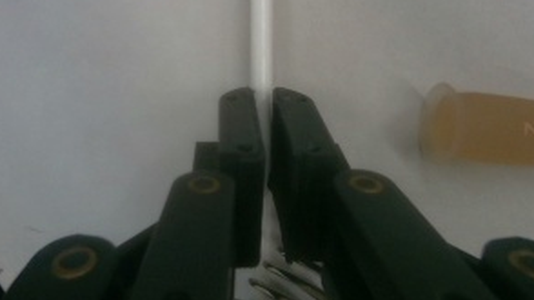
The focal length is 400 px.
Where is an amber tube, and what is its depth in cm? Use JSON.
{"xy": [480, 128], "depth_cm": 9.6}
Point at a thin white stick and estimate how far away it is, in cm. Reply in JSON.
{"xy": [262, 15], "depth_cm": 11.8}
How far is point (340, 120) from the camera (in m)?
0.114
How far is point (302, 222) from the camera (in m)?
0.075
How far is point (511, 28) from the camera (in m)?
0.112
